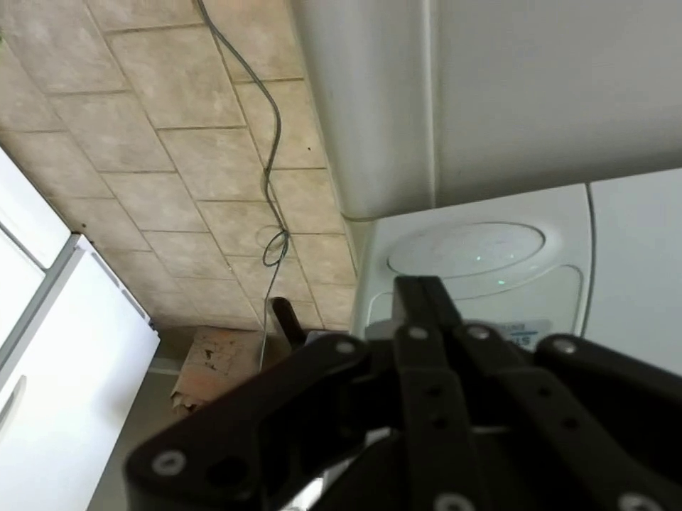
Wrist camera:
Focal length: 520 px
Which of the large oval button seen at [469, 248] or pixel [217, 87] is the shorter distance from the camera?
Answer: large oval button seen at [469, 248]
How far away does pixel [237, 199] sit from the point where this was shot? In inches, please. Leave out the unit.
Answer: 70.6
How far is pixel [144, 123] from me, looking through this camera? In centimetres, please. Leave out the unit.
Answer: 158.2
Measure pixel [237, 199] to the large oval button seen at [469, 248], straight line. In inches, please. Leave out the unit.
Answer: 64.6
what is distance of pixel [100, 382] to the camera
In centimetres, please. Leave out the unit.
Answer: 227.2
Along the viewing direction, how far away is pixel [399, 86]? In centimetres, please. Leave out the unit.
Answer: 21.3
